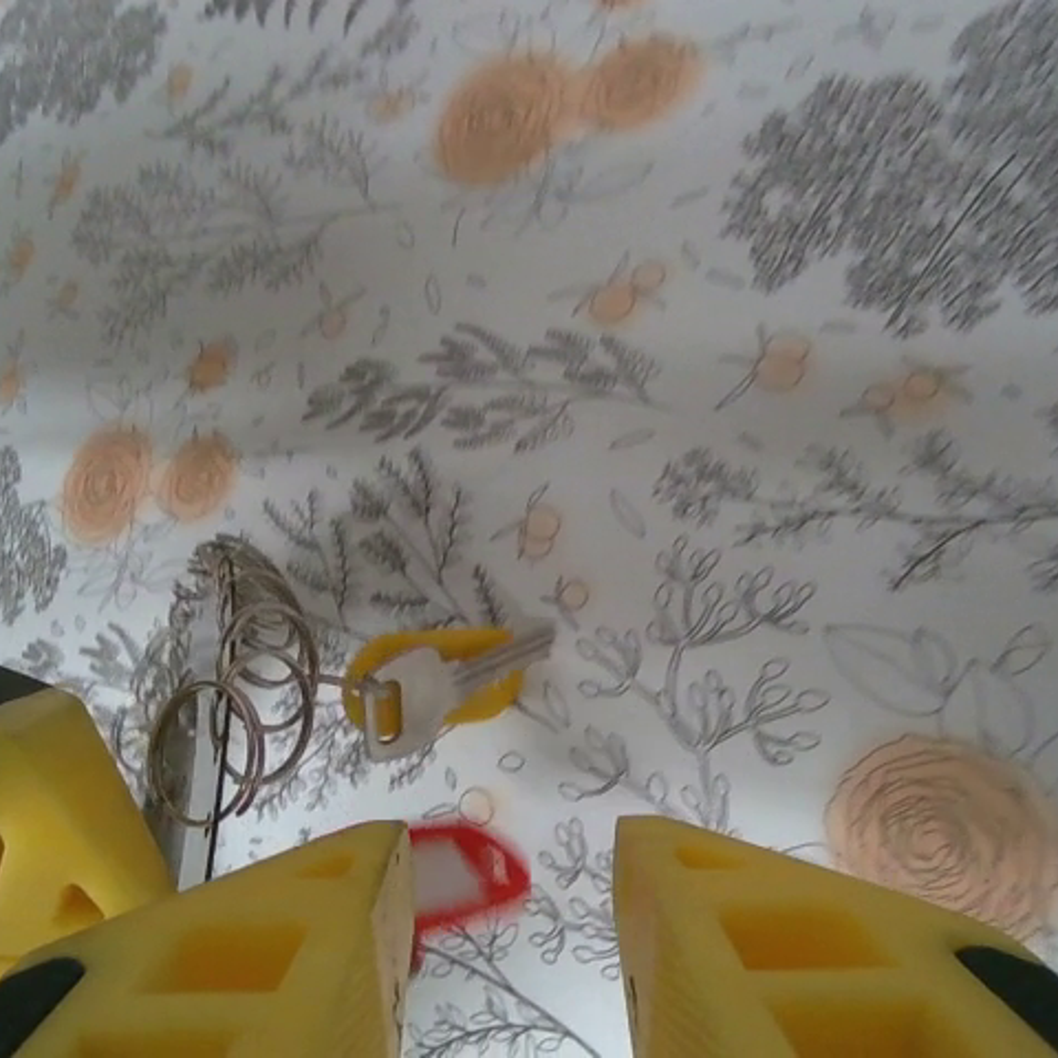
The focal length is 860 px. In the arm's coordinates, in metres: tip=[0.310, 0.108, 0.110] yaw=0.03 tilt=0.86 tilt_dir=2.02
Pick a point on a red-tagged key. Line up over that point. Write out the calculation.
Red-tagged key: at (468, 876)
Where the gripper would land: (713, 836)
Error right in the picture ≈ -0.055 m
Error up in the picture ≈ -0.007 m
Picture right, in the arm's axes = (cos(yaw), sin(yaw)) = (cos(0.03), sin(0.03)) = (1.000, 0.030)
Picture up, in the arm's axes = (-sin(yaw), cos(yaw)) = (-0.030, 1.000)
Move = error right * picture right + error up * picture up = -0.055 * (1.000, 0.030) + (-0.007) * (-0.030, 1.000) = (-0.055, -0.009) m
Goal = tip + move = (0.310, 0.108) + (-0.055, -0.009) = (0.255, 0.099) m
Distance to move = sqrt((-0.055)^2 + (-0.009)^2) = 0.056 m
Already lined up (within 0.02 m)? 0.056 >= 0.02, so no
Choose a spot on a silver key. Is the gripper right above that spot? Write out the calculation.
Silver key: at (430, 684)
Where the gripper would land: (713, 836)
Error right in the picture ≈ -0.044 m
Error up in the picture ≈ 0.029 m
Picture right, in the arm's axes = (cos(yaw), sin(yaw)) = (cos(0.03), sin(0.03)) = (1.000, 0.030)
Picture up, in the arm's axes = (-sin(yaw), cos(yaw)) = (-0.030, 1.000)
Move = error right * picture right + error up * picture up = -0.044 * (1.000, 0.030) + 0.029 * (-0.030, 1.000) = (-0.045, 0.028) m
Goal = tip + move = (0.310, 0.108) + (-0.045, 0.028) = (0.265, 0.136) m
Distance to move = sqrt((-0.045)^2 + 0.028^2) = 0.053 m
Lined up (within 0.02 m)? 0.053 >= 0.02, so no
